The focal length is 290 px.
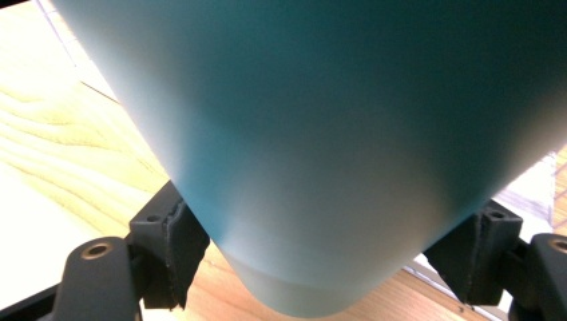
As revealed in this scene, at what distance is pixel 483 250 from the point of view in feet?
0.23

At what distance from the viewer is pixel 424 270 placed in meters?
0.17

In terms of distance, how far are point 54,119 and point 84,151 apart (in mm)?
55

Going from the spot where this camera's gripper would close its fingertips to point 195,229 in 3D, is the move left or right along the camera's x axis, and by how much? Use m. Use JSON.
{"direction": "left", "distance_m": 0.033}

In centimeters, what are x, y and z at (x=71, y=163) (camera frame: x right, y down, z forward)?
(-16.1, 0.3, 22.0)

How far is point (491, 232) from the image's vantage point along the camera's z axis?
6.8 cm

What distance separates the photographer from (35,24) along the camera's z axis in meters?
0.36

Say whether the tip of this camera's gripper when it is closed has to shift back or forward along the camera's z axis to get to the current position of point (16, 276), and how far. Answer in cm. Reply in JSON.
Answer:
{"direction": "forward", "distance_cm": 5.4}

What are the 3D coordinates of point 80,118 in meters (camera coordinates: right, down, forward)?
(-0.177, -0.037, 0.253)

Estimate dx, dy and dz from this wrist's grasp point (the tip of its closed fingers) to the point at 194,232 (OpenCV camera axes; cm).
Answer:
(-3.3, 1.3, -3.2)

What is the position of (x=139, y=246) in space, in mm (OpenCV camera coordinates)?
(-34, 21, 69)

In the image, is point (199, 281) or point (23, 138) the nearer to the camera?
point (199, 281)

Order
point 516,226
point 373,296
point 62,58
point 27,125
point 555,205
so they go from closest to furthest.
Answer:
1. point 516,226
2. point 373,296
3. point 555,205
4. point 27,125
5. point 62,58

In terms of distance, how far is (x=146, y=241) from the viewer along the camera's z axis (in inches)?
2.70

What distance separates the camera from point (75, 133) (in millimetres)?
241

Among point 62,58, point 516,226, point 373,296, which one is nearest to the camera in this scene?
point 516,226

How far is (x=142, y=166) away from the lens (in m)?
0.22

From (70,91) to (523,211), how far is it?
395 mm

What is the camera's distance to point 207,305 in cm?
16.0

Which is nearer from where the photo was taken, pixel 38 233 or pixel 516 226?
pixel 516 226

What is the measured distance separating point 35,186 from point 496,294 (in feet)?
0.87

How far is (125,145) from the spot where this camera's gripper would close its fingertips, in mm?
185

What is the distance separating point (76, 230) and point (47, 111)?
138 mm

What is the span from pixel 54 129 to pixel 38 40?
17.1 cm

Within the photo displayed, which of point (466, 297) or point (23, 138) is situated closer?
point (466, 297)

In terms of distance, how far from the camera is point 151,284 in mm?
71
